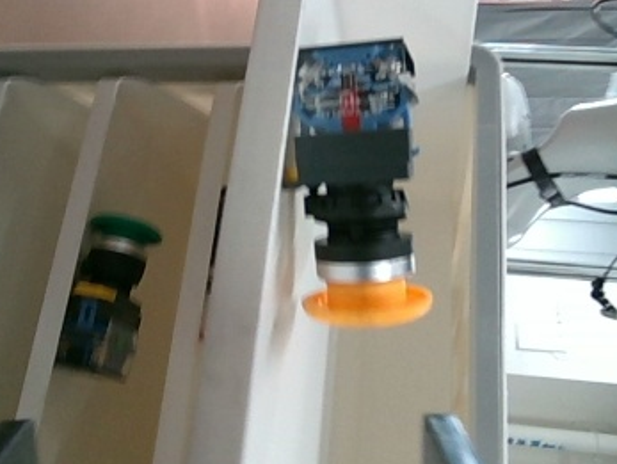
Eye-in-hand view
Input: Quick one: depth of the green-capped button seen at (109, 292) in m?
Output: Approximately 0.329 m
Input: What is the distance between pixel (464, 208) and the green-capped button seen at (109, 292), measured point to point in m?
Output: Approximately 0.172 m
Input: How far apart, point to point, are pixel (114, 281) and pixel (479, 57) in m?
Output: Approximately 0.208 m
Input: Is pixel (4, 196) more in the foreground than pixel (349, 368)?
Output: No
Input: How distant is pixel (349, 368) from pixel (4, 196) in m?
Output: Approximately 0.209 m
Input: Pixel (114, 281) — depth in m?
Output: Approximately 0.338 m
